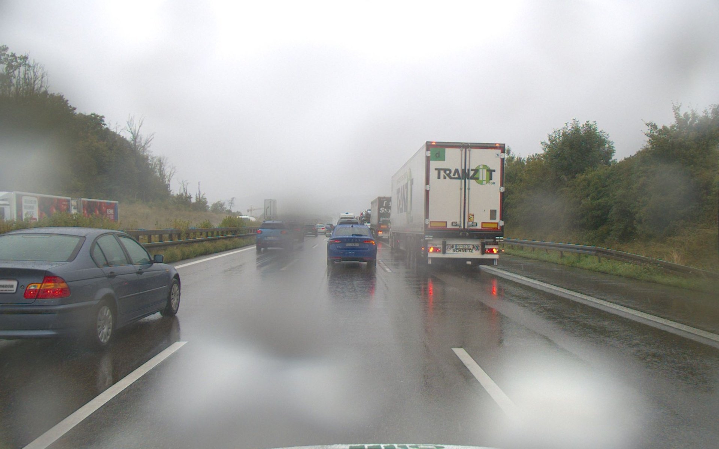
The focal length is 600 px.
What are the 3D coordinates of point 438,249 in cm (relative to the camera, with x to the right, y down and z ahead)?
(237, 88, 1948)

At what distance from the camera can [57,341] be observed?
20.3 feet

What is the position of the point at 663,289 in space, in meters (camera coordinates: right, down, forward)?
(8.67, 1.90, 17.60)

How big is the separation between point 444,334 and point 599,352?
6.70 ft

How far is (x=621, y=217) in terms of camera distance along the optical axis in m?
28.0

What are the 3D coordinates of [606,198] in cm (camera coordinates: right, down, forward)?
(1198, -105, 3003)

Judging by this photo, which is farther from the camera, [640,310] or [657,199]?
[657,199]

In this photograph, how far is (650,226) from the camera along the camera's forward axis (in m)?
25.7

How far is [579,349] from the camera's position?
747cm

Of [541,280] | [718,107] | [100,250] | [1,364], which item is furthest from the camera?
[718,107]

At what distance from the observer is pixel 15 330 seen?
6.08m

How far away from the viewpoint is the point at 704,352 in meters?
7.33

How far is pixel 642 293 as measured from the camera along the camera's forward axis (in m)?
18.8

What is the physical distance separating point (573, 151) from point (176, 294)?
31.2 meters

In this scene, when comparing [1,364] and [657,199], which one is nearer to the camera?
[1,364]

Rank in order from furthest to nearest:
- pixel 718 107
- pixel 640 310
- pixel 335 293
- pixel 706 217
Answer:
pixel 718 107 > pixel 706 217 > pixel 335 293 > pixel 640 310

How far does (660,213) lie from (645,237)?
4.34ft

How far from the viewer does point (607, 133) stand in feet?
122

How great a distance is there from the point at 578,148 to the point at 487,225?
19.5m

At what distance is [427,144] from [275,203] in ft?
151

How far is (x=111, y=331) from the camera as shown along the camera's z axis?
6.43 metres

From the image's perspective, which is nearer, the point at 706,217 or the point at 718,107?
the point at 706,217

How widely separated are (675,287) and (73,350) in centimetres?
1540
